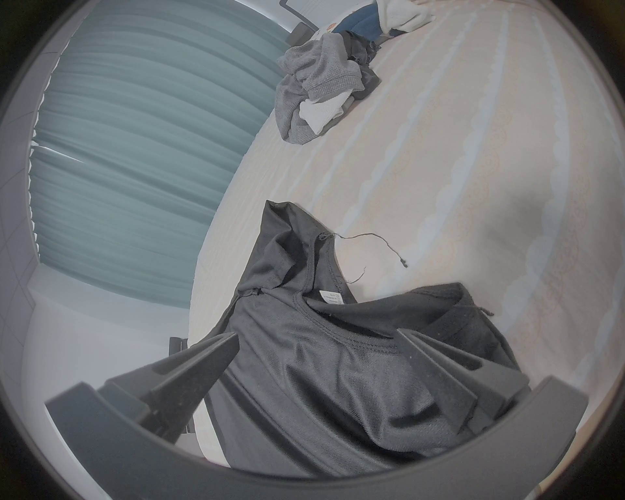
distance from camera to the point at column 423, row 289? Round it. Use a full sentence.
Looking through the camera, the point at column 423, row 289 is about 10 centimetres away.
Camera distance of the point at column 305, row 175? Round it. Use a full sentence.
Measured from the camera, the point at column 305, row 175 is 26 centimetres away.
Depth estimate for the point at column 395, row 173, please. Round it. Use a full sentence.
The range from the camera to the point at column 395, row 173 is 14 centimetres.
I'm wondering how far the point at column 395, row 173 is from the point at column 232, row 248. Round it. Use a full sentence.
Taking depth into account, the point at column 232, row 248 and the point at column 395, row 173 are 46 centimetres apart.
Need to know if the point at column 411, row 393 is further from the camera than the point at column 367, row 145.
no
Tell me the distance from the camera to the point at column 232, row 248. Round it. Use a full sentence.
The picture puts the point at column 232, row 248 at a depth of 47 centimetres.
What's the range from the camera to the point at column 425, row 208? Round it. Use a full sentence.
From the viewpoint of this photo, the point at column 425, row 208 is 11 centimetres away.
